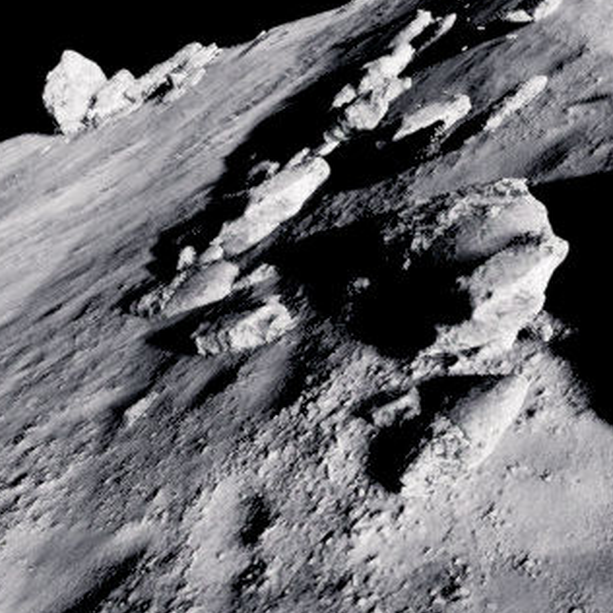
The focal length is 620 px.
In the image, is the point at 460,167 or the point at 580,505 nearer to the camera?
the point at 580,505

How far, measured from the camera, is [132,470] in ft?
18.3

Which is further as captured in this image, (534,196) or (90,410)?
(90,410)

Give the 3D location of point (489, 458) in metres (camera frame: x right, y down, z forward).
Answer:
(1.19, 1.04, 4.34)

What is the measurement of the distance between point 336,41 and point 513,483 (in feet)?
58.2

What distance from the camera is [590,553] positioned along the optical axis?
12.0 ft

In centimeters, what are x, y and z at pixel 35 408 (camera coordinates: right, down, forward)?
(-349, 129, 744)

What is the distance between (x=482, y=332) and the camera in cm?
491

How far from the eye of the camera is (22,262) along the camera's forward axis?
14.9 m

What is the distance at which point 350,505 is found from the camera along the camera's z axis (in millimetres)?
4362

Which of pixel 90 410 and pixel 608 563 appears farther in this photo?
pixel 90 410

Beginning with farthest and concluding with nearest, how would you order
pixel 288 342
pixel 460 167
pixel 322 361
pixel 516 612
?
pixel 460 167 → pixel 288 342 → pixel 322 361 → pixel 516 612

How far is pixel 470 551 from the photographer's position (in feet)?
12.6

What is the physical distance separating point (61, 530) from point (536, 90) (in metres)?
6.56

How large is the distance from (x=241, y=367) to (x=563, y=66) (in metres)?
5.60

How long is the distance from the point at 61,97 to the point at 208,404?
2819 centimetres

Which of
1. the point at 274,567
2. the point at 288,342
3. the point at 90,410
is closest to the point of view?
the point at 274,567

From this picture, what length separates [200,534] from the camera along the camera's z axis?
4539 millimetres

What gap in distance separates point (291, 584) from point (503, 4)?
1145 centimetres

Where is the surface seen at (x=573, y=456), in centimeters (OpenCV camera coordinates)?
(164, 98, 418)

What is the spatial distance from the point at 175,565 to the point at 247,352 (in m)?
2.66

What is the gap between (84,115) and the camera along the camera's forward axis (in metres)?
29.1

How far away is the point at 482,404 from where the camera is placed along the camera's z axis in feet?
14.6
